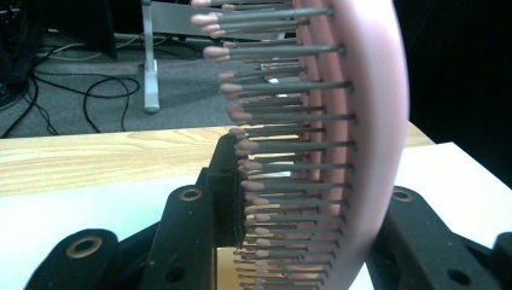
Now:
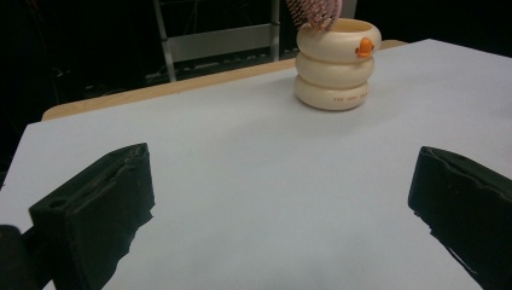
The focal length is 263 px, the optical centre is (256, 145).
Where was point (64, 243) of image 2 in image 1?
on the gripper
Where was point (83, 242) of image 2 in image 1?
on the gripper
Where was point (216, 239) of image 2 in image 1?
out of view
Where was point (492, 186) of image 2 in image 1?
on the gripper
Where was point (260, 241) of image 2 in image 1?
out of view
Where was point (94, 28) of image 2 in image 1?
out of view
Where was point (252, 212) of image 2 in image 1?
out of view
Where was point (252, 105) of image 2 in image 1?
out of view
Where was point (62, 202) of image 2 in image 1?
on the gripper
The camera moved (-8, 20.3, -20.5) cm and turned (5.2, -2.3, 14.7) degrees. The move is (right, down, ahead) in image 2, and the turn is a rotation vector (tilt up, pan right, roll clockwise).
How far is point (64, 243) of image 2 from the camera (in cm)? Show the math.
Match in image 1: it moves with the camera, so can't triangulate
Estimated depth ≈ 5.5 cm
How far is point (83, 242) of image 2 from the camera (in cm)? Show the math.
Match in image 1: it moves with the camera, so can't triangulate
Estimated depth ≈ 5.8 cm
